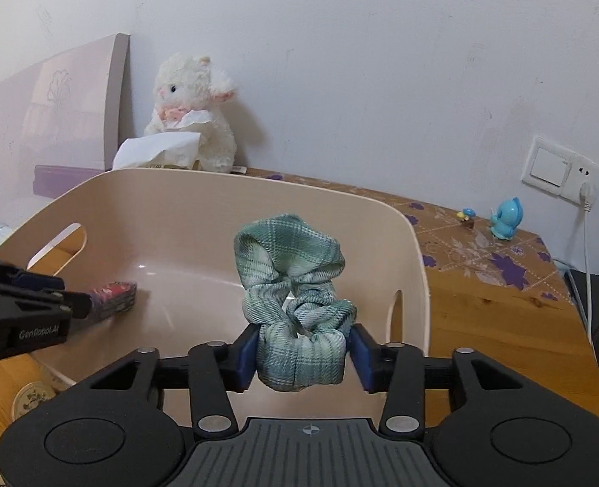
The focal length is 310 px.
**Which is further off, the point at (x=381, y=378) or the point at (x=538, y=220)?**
point at (x=538, y=220)

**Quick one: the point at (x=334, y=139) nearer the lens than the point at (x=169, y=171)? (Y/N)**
N

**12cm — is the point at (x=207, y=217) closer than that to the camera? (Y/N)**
N

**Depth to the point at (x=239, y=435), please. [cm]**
5.4

